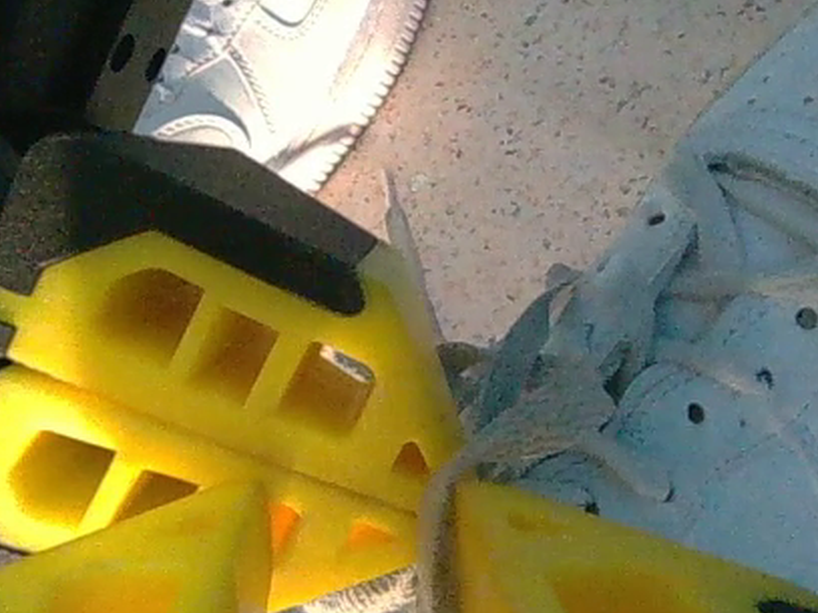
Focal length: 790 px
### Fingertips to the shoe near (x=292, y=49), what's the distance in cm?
22.5

